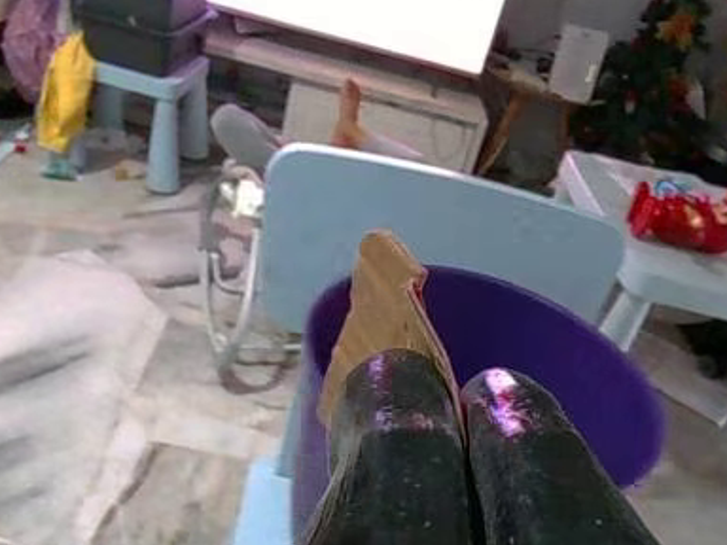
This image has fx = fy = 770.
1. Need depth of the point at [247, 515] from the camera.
77.1 centimeters.
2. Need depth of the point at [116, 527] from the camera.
105.3 centimeters.
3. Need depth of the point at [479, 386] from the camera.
9.0 centimeters.
